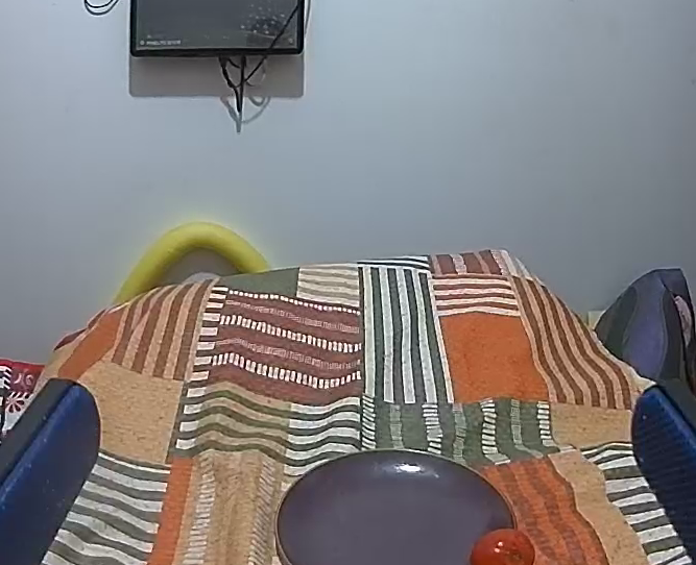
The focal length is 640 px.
<question>What's the extra depth of the spot at pixel (x=693, y=41) beyond the spot at pixel (x=115, y=87)?
1) 45 cm
2) 22 cm</question>
<answer>2</answer>
<question>What's the extra depth of the spot at pixel (x=181, y=199) beyond the spot at pixel (x=409, y=325)?
1) 106 cm
2) 168 cm
3) 43 cm
4) 67 cm</question>
<answer>4</answer>
<question>What's the extra depth of the spot at pixel (x=358, y=242) beyond the spot at pixel (x=90, y=525)?
1) 114 cm
2) 30 cm
3) 222 cm
4) 58 cm</question>
<answer>1</answer>
<question>How far back from the lens is the spot at pixel (x=86, y=256)?
1) 313 cm
2) 149 cm
3) 454 cm
4) 216 cm</question>
<answer>2</answer>
